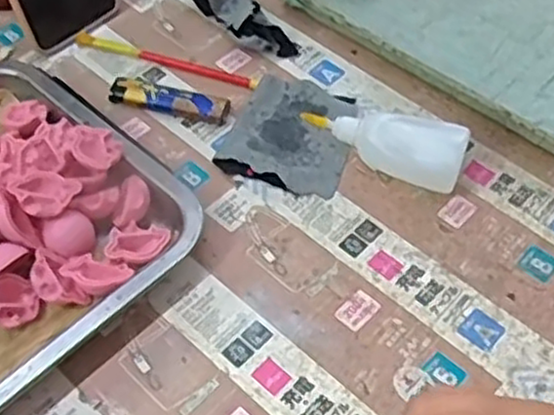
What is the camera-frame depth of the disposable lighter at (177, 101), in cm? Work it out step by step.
Opposite edges: (110, 87), (229, 113)
True size across the line of sight ≈ 8.2 cm
Apparent size = sqrt((229 - 110)^2 + (113 - 87)^2) = 122 px
Focal length ≈ 740 px
Distance = focal length * true size / apparent size = 740 * 8.2 / 122 = 49.7 cm
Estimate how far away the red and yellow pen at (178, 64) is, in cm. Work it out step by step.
Opposite edges: (76, 37), (257, 83)
True size across the line of sight ≈ 13.3 cm
Apparent size = sqrt((257 - 76)^2 + (83 - 37)^2) = 187 px
Distance = focal length * true size / apparent size = 740 * 13.3 / 187 = 52.6 cm
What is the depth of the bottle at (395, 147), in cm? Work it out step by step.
Opposite edges: (300, 115), (463, 161)
True size across the line of sight ≈ 10.6 cm
Apparent size = sqrt((463 - 300)^2 + (161 - 115)^2) = 169 px
Distance = focal length * true size / apparent size = 740 * 10.6 / 169 = 46.4 cm
